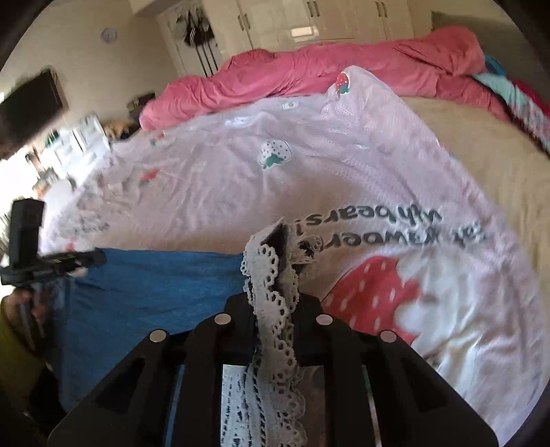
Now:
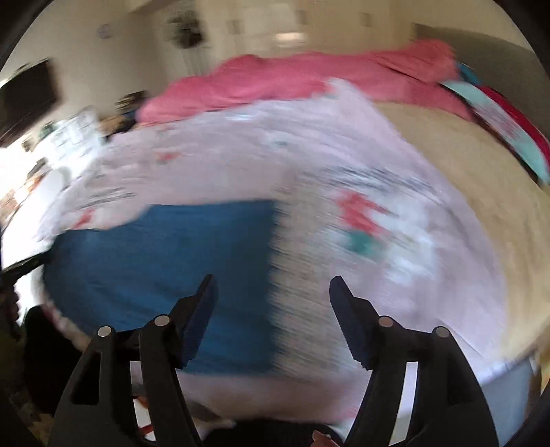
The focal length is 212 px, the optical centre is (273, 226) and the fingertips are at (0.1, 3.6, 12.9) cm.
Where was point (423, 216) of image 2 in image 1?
[473, 300]
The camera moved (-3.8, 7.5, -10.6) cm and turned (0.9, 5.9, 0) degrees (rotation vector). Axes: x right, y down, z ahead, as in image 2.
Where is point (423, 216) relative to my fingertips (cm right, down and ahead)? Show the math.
Same point in image 1: (473, 300)
Lens distortion: too large to triangulate
Depth by eye: about 22.1 cm
Right of the camera: about 19.3 cm
Down from the camera: about -1.3 cm
Offset = (right, down, depth) - fingertips = (19.3, -1.3, 22.1) - (0.1, 3.6, 12.9) = (19.2, -4.9, 9.2) cm
If I closed now, would that point be between the fingertips? no
